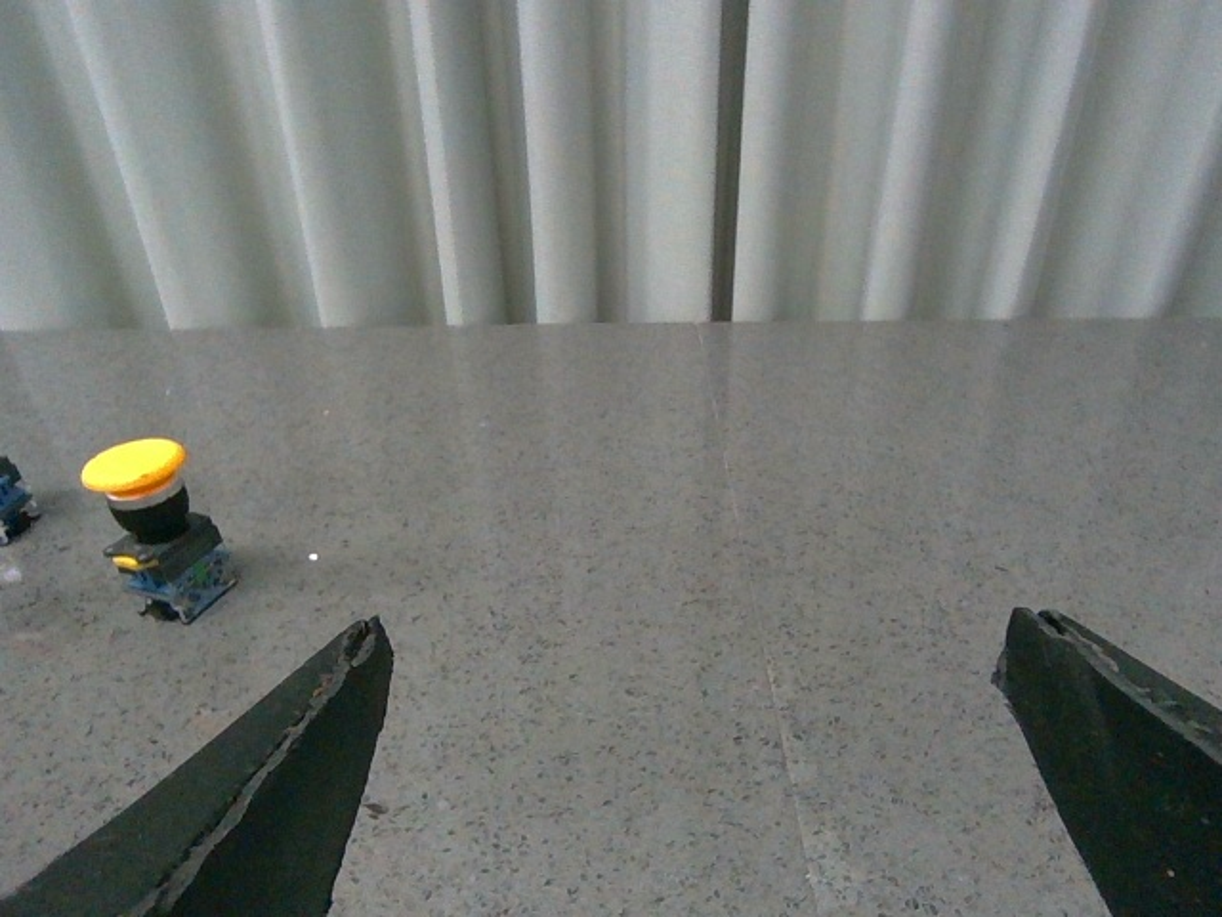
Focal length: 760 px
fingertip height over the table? I'd estimate 16.2 centimetres.
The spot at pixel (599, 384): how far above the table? It's 0.0 centimetres up.
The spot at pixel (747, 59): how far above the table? It's 21.1 centimetres up.
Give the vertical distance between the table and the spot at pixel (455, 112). It's 17.5 centimetres up.
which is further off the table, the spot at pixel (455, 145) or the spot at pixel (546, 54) It's the spot at pixel (546, 54).
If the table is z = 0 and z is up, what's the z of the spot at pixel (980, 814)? Its height is 0.0 centimetres.
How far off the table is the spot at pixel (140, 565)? Its height is 3.6 centimetres.
